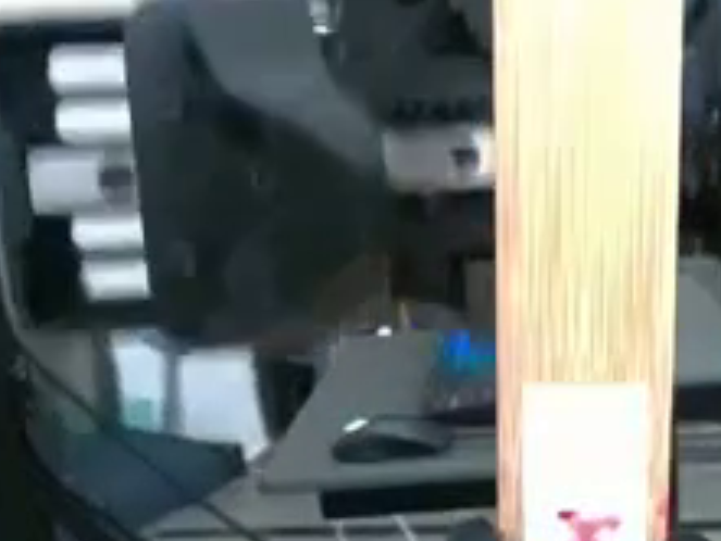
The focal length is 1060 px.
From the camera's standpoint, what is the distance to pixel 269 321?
0.183m

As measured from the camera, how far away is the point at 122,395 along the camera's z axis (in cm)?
289.9

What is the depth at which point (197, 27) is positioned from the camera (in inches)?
7.26

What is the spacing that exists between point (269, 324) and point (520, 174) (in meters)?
0.102

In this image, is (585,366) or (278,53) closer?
(585,366)

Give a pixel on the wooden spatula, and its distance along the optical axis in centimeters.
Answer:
(588,298), 8.5 centimeters

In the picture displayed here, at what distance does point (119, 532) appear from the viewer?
0.695 metres

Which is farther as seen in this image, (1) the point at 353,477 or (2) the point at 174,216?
(1) the point at 353,477

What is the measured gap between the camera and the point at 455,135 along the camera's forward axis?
20.4 centimetres

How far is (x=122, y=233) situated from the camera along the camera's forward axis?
7.70 inches

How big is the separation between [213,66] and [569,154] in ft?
0.347

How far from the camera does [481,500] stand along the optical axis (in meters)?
1.153

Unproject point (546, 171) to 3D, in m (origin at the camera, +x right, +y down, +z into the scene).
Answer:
(0.015, -0.008, 0.087)

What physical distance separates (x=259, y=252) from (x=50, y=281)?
0.043 m

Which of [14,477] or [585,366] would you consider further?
[14,477]

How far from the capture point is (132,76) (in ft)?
0.618

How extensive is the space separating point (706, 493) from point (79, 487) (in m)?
3.061

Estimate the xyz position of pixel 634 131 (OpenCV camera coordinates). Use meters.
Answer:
(0.022, -0.011, 0.084)
